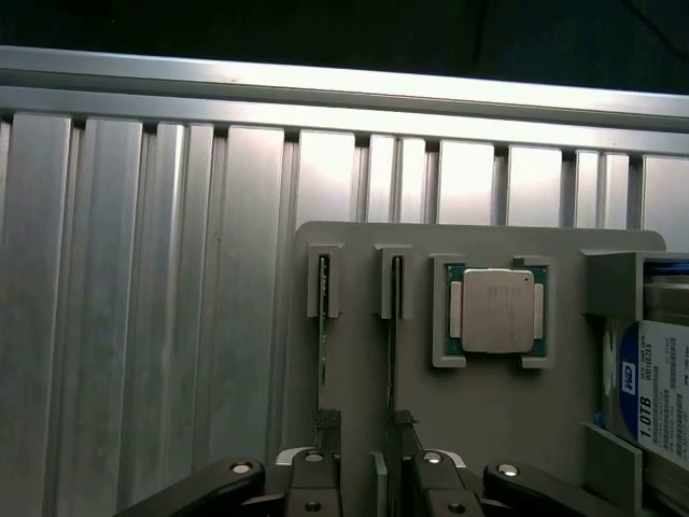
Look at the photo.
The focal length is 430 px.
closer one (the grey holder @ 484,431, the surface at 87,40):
The grey holder @ 484,431
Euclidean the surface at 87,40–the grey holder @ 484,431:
51.7 inches
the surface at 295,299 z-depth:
9.1 inches
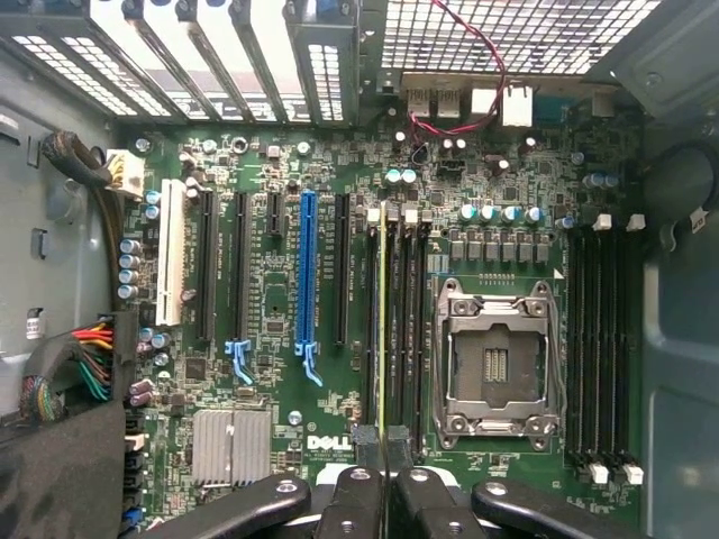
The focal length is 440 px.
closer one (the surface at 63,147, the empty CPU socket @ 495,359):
The surface at 63,147
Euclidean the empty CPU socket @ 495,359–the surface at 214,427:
6.8 inches
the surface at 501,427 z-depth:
10.4 inches
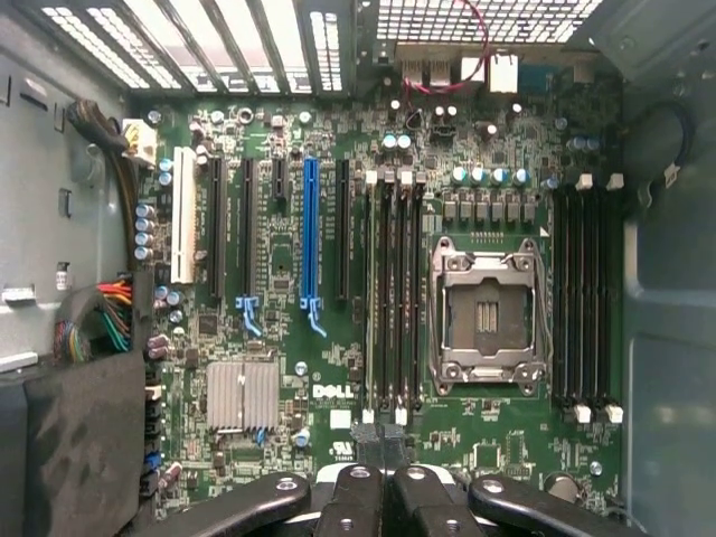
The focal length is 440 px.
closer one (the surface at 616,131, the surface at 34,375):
The surface at 34,375
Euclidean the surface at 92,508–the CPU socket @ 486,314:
9.6 inches
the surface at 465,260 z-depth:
11.3 inches
